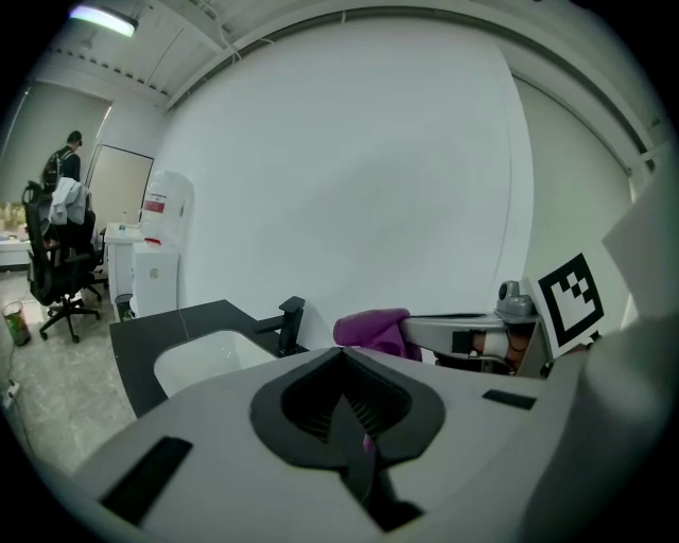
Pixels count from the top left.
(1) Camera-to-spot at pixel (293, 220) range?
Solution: 52.0 centimetres.
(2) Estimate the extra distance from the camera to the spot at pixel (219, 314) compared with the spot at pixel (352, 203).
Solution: My estimate is 8.7 centimetres.
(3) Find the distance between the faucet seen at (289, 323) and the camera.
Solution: Close to 45.5 centimetres.
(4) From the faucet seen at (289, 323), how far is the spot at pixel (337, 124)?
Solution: Looks like 69.6 centimetres.
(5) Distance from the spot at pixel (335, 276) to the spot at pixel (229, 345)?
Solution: The distance is about 45.1 centimetres.
